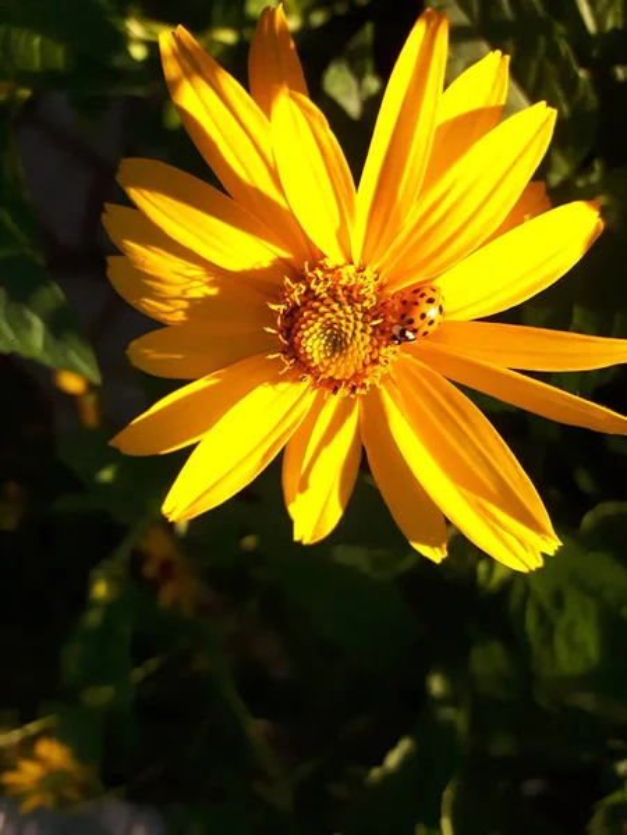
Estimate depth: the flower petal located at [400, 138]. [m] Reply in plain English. From the viewpoint of this photo, the flower petal located at [400, 138] is 0.142 m away.
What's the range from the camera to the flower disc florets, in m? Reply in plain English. The depth of the flower disc florets is 0.160 m.
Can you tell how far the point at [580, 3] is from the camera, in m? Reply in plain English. The point at [580, 3] is at a depth of 0.160 m.
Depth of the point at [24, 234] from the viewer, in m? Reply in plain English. From the lens, the point at [24, 234] is about 0.155 m away.
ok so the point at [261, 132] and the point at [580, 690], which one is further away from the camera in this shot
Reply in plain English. Of the point at [261, 132] and the point at [580, 690], the more remote from the camera is the point at [580, 690].
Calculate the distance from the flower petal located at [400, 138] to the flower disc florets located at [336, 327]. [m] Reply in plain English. The flower petal located at [400, 138] and the flower disc florets located at [336, 327] sit about 0.026 m from each other.
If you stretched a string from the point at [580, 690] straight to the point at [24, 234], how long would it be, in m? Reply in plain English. The Euclidean distance from the point at [580, 690] to the point at [24, 234] measures 0.086 m.
